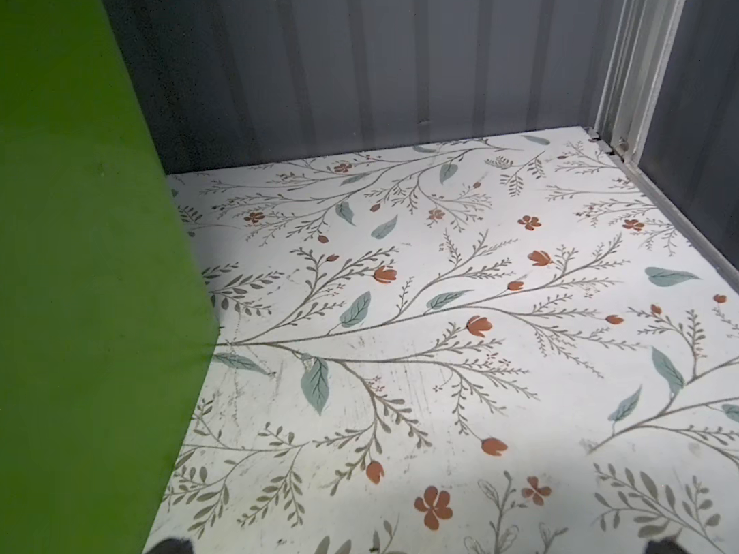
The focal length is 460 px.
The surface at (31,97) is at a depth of 14.4 cm.
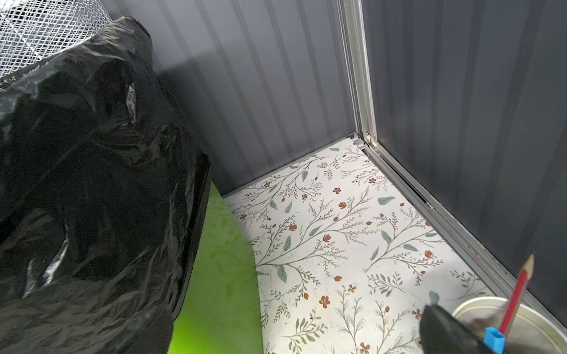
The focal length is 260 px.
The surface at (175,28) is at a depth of 45.2 cm.
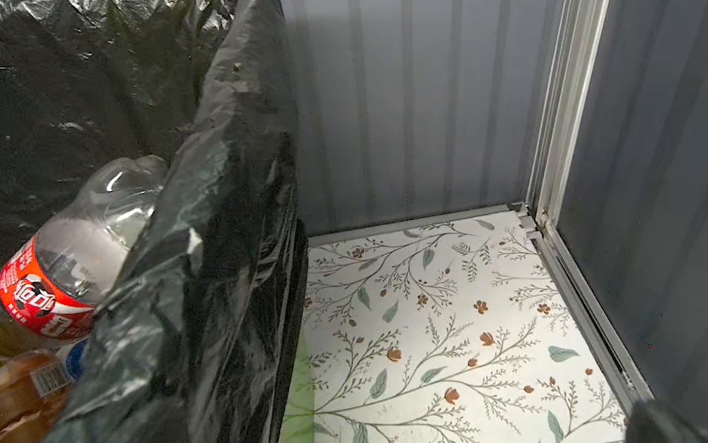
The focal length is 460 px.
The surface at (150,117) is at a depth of 33.8 cm.
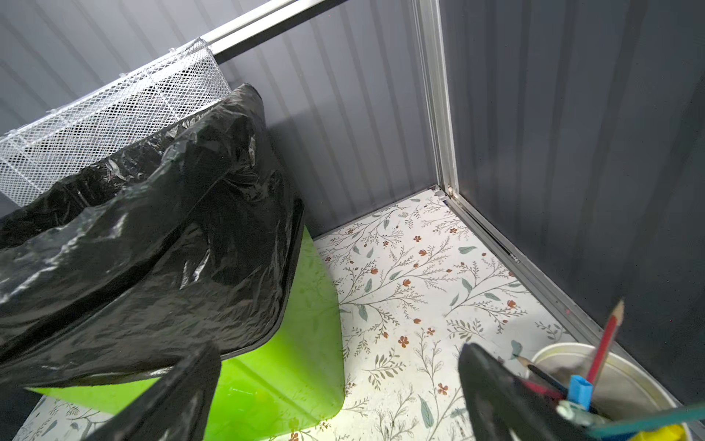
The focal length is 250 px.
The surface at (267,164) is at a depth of 26.0 cm.
